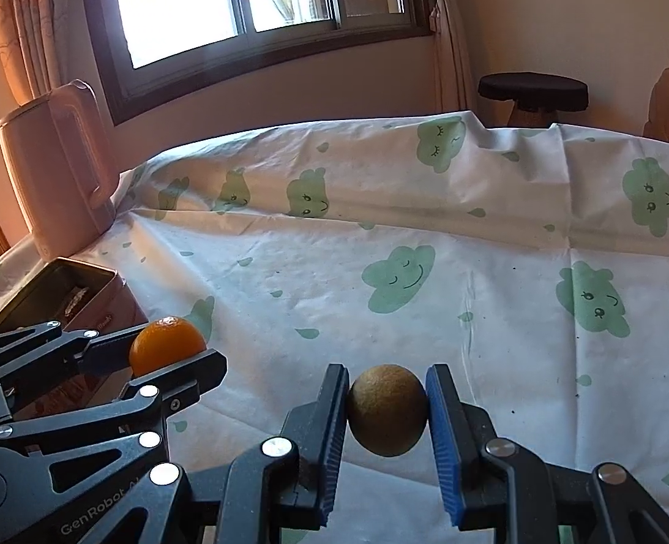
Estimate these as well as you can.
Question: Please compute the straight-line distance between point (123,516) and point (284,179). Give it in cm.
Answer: Roughly 31.6 cm in a straight line.

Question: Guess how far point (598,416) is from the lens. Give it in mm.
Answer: Point (598,416) sits about 126 mm away.

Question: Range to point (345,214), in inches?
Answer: Looks like 12.4 in.

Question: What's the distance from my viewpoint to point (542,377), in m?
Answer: Point (542,377) sits about 0.152 m away.

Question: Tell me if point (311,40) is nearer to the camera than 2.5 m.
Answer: yes

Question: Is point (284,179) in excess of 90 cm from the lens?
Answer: no

